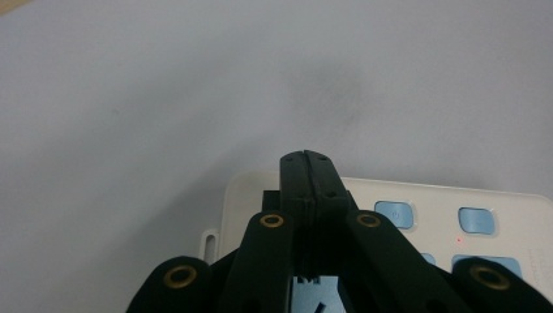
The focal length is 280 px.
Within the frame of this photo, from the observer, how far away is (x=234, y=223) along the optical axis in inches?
4.53

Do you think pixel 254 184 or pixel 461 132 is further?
pixel 461 132

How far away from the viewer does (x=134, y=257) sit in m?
0.131

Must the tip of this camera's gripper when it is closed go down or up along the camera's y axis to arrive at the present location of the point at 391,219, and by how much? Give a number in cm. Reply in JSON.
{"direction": "down", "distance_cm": 2.1}

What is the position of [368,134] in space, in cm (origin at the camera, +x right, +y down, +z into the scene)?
(5.5, -1.3, 17.1)

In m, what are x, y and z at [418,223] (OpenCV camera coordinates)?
(0.064, 0.030, 0.127)

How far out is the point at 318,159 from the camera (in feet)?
0.309

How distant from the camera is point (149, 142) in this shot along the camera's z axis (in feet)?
0.487

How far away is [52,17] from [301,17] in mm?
150

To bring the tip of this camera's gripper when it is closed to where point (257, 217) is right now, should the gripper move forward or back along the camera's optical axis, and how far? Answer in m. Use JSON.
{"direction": "back", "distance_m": 0.039}

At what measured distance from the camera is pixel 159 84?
0.524 ft

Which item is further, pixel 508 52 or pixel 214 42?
pixel 508 52

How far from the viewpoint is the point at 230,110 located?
16.2cm

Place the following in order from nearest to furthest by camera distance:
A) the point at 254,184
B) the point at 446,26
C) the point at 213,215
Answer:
the point at 254,184, the point at 213,215, the point at 446,26

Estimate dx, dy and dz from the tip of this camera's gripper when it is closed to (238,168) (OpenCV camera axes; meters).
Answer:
(-0.030, -0.001, 0.038)

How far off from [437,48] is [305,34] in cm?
9.8

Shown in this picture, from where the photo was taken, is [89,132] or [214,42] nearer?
[89,132]

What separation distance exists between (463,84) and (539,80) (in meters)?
0.066

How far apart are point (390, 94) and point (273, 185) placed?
4.42 inches

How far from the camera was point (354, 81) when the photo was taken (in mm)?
182

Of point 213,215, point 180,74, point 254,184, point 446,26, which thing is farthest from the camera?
point 446,26

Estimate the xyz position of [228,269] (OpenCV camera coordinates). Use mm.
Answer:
(-11, 26, 65)

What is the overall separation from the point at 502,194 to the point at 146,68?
0.200 meters

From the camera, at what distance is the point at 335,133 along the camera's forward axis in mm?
168

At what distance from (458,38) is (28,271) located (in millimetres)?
294

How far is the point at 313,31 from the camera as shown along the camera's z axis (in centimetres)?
18.9

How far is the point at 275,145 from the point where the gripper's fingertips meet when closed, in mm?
49
